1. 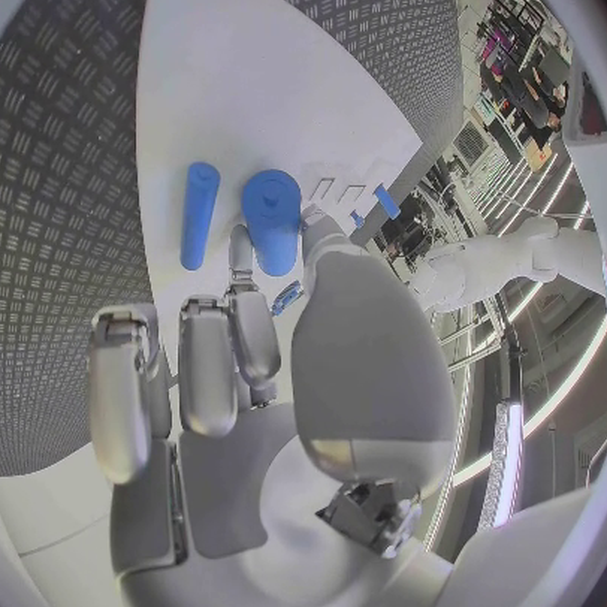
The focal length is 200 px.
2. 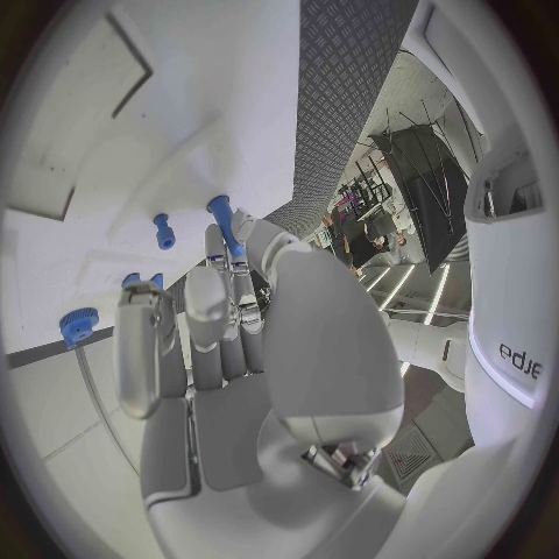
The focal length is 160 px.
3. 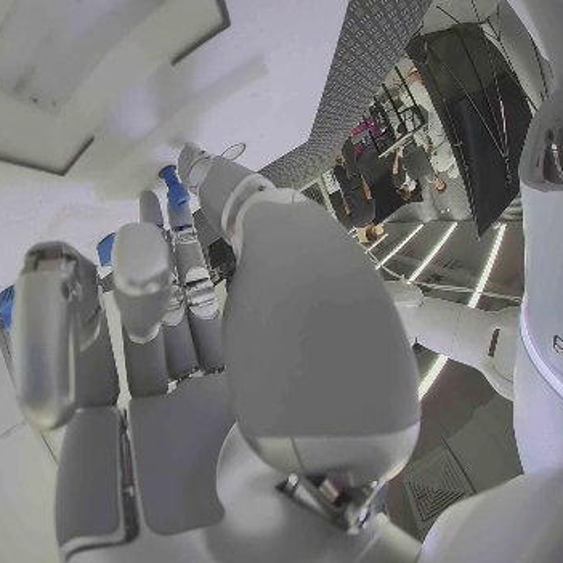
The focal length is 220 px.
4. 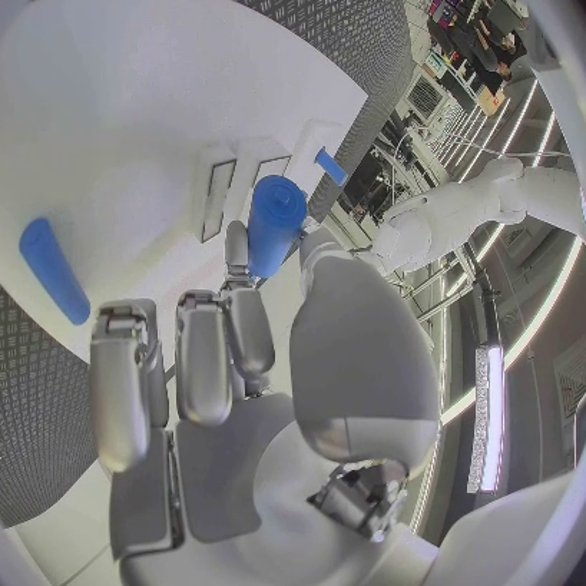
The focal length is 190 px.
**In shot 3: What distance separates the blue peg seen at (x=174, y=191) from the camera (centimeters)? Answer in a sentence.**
The estimated depth of the blue peg seen at (x=174, y=191) from the camera is 10.9 centimeters.

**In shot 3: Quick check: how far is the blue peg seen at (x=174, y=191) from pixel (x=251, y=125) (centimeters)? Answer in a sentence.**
The actual distance between the blue peg seen at (x=174, y=191) and pixel (x=251, y=125) is close to 6.5 centimeters.

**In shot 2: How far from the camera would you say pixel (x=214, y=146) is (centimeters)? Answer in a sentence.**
Pixel (x=214, y=146) is at a depth of 8.3 centimeters.

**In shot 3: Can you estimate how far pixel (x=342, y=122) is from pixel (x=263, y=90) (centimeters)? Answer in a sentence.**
Measured point to point, pixel (x=263, y=90) and pixel (x=342, y=122) are 18.4 centimeters apart.

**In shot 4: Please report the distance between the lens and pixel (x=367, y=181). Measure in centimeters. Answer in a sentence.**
The range from the camera to pixel (x=367, y=181) is 162.1 centimeters.

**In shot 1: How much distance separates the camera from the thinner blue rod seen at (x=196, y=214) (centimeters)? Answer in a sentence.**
The thinner blue rod seen at (x=196, y=214) is at a depth of 7.7 centimeters.

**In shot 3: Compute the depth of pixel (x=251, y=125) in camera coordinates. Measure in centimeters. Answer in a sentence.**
The distance between the lens and pixel (x=251, y=125) is 13.1 centimeters.

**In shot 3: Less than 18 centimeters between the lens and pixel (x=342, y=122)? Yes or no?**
No

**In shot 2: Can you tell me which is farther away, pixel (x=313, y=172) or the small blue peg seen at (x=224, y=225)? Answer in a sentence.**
Comparing pixel (x=313, y=172) with the small blue peg seen at (x=224, y=225), the object at greater depth is pixel (x=313, y=172).

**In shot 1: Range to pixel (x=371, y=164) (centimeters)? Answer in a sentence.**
The estimated depth of pixel (x=371, y=164) from the camera is 20.1 centimeters.

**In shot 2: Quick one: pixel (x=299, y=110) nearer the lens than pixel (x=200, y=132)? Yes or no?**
No

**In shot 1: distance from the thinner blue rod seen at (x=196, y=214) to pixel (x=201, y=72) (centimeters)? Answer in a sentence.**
The thinner blue rod seen at (x=196, y=214) and pixel (x=201, y=72) are 4.8 centimeters apart.

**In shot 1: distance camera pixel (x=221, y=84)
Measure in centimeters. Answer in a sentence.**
The camera sees pixel (x=221, y=84) at a depth of 5.5 centimeters.

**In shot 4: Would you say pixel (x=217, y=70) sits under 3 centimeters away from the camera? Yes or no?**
No

